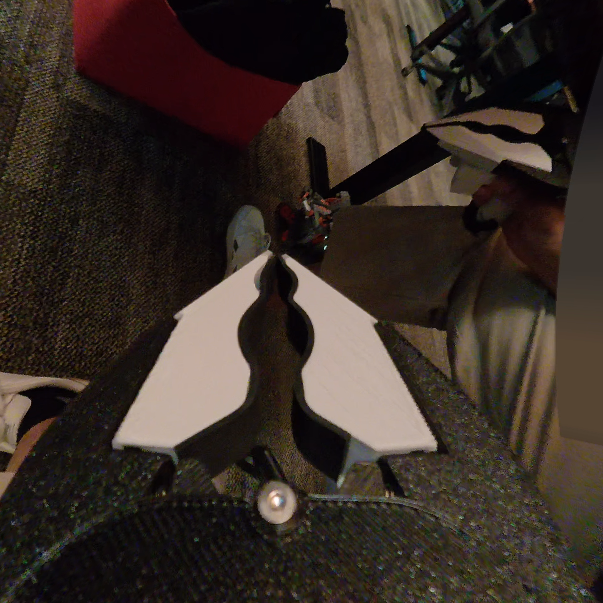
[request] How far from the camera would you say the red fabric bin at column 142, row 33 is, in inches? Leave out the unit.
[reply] 22.4
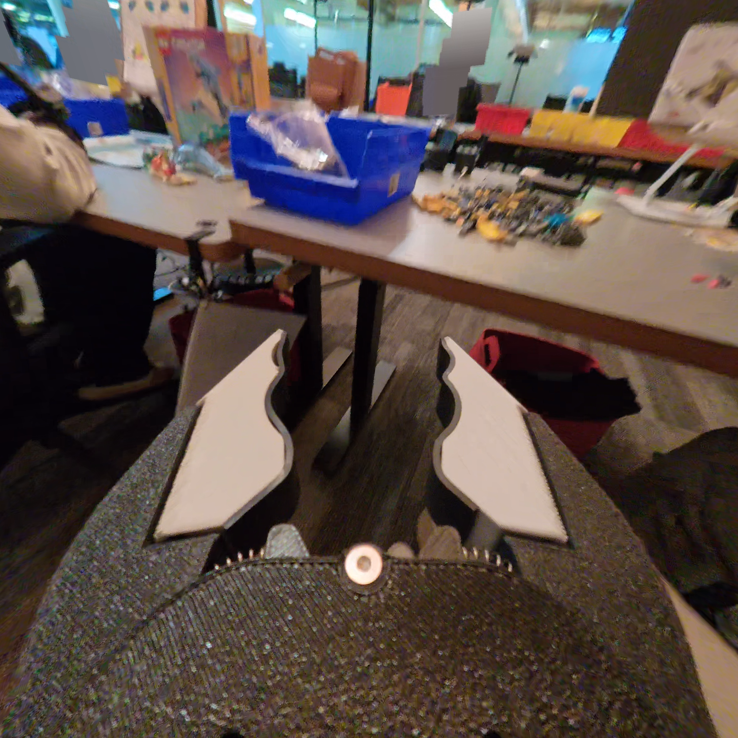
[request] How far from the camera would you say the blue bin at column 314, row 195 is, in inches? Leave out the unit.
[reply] 16.9
